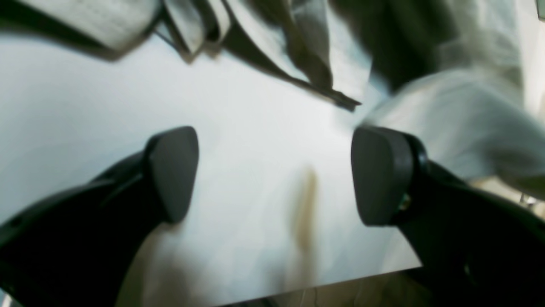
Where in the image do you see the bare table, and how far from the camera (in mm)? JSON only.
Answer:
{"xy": [84, 94], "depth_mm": 83}

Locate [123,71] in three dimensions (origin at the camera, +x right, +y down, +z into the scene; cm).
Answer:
(-5.9, -3.2, 8.8)

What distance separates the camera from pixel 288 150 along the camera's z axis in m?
0.139

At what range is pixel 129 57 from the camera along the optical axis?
89 mm

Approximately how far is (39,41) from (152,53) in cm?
3.4

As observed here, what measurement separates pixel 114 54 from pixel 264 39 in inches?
2.56

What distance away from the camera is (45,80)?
7.7 centimetres

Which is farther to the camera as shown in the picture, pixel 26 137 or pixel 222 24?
pixel 222 24

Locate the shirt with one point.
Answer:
(460, 110)

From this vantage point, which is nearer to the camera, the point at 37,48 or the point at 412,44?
the point at 37,48

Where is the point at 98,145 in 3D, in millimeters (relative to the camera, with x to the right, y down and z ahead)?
(-68, -4, 87)

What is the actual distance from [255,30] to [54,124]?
0.089 m

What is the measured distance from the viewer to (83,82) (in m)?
0.082

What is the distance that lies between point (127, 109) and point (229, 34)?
0.057 metres

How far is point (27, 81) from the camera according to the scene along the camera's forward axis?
7.4cm

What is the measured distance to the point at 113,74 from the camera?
0.284ft

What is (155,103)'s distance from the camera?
0.097 meters

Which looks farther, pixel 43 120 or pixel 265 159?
pixel 265 159

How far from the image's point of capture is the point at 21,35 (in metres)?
0.072
